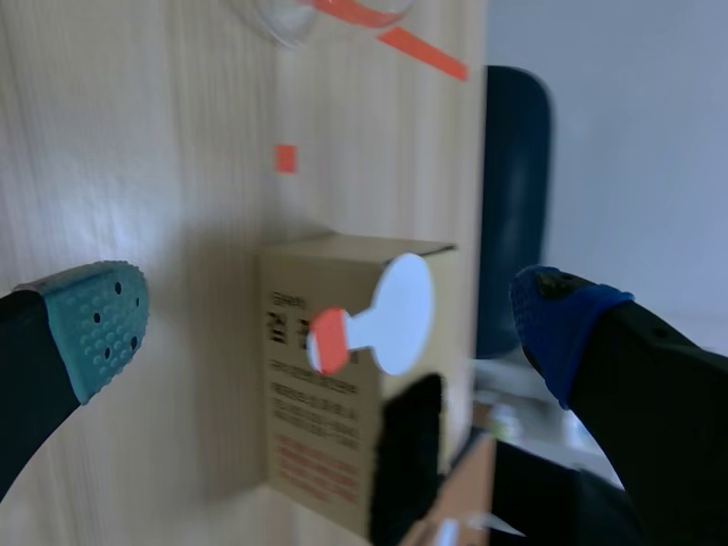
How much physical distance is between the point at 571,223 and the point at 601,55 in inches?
34.35

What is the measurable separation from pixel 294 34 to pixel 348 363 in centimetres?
22.1

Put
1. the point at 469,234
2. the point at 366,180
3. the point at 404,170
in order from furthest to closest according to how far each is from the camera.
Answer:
the point at 469,234, the point at 404,170, the point at 366,180

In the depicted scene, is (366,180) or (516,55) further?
(516,55)

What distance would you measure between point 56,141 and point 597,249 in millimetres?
2223

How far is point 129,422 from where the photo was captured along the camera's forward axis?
0.239 meters

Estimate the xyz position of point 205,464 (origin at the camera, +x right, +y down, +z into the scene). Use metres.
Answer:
(-0.107, 0.126, 0.286)

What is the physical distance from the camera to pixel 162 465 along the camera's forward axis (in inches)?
10.22

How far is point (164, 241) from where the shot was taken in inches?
9.54

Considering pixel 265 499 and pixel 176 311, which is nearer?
pixel 176 311

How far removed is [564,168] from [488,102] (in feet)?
3.757

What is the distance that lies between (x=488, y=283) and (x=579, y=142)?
107.2 cm

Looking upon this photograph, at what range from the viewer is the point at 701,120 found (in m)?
1.269

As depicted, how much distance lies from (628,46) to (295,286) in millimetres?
1275

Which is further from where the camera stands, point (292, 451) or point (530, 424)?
point (530, 424)

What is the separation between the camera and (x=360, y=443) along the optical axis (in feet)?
0.876

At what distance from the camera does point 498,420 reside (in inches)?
86.09

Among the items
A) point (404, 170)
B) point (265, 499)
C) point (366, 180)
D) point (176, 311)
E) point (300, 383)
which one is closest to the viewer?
point (176, 311)

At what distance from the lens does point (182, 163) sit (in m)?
0.245

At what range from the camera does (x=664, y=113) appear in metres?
1.289

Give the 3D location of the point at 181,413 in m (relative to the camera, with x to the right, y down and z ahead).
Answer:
(-0.114, 0.086, 0.266)

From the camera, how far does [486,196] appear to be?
66.5cm

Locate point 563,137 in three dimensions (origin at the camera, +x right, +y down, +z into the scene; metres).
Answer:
(0.655, -0.452, 1.500)
